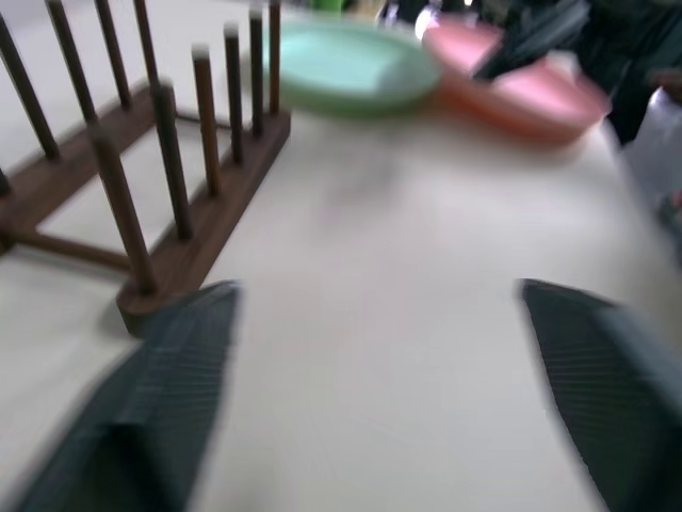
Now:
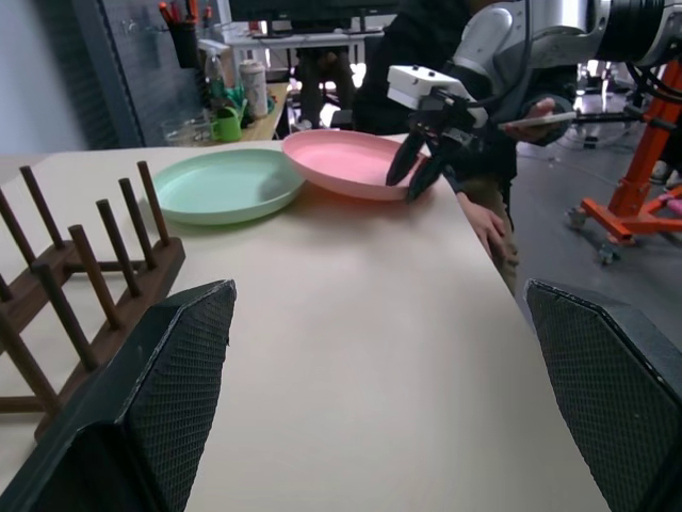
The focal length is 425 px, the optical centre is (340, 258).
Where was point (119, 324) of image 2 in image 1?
[218, 193]
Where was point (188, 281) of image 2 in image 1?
[291, 162]
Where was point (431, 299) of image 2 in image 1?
[573, 266]
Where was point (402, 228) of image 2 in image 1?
[541, 171]
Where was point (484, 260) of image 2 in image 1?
[638, 238]
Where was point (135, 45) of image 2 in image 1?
out of view
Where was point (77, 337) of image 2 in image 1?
[178, 193]
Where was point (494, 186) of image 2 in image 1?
hidden
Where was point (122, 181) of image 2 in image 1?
[254, 16]
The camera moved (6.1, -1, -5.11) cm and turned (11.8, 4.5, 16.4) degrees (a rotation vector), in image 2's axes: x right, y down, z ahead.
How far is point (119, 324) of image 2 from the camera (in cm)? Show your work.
Same point in image 1: (218, 193)
Lens distortion: small
Corrected for the turn = (218, 193) rotated by (-11.8, -4.5, -16.4) degrees = (180, 322)
Parallax in x = 180 - 119 = 61 px
Pixels from centre = 180 - 340 = -160 px
Depth = (focal length * move right - pixels from centre * move ahead) / parallax = (425 * 6.1 - (-160) * (-5.11)) / 61 = (2592.5 - 817.6) / 61 = 1774.9 / 61 = 29.1 cm
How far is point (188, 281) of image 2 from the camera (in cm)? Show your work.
Same point in image 1: (291, 162)
Lens distortion: small
Corrected for the turn = (291, 162) rotated by (-11.8, -4.5, -16.4) degrees = (246, 272)
Parallax in x = 246 - 188 = 58 px
Pixels from centre = 246 - 340 = -94 px
Depth = (focal length * move right - pixels from centre * move ahead) / parallax = (425 * 6.1 - (-94) * (-5.11)) / 58 = (2592.5 - 480.34) / 58 = 2112.16 / 58 = 36.4 cm
